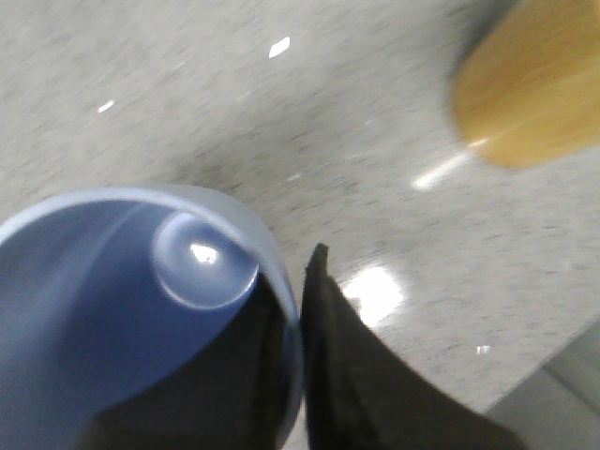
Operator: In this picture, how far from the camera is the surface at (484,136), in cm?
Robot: The depth is 24.9 centimeters.
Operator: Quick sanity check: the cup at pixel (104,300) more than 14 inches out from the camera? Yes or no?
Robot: no
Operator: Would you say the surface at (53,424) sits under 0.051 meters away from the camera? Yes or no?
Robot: no
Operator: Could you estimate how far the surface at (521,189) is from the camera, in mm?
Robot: Roughly 273 millimeters from the viewpoint.
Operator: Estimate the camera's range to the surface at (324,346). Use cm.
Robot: Roughly 8.5 centimeters from the viewpoint.
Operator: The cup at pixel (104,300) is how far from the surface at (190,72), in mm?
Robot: I'd say 165 millimeters.
